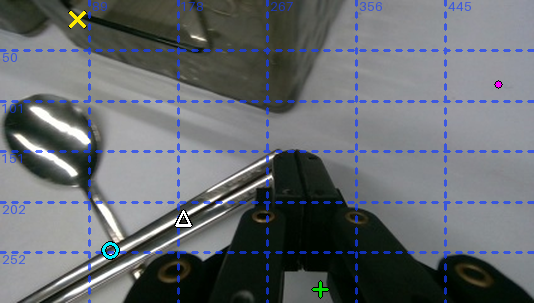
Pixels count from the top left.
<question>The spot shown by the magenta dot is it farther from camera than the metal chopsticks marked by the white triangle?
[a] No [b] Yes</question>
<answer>b</answer>
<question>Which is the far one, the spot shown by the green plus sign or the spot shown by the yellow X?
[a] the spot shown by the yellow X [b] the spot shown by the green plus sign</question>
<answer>a</answer>
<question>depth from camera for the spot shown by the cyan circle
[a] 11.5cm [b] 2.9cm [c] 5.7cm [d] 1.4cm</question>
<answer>a</answer>
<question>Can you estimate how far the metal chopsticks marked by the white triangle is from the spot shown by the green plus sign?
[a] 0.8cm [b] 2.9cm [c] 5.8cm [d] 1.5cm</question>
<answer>c</answer>
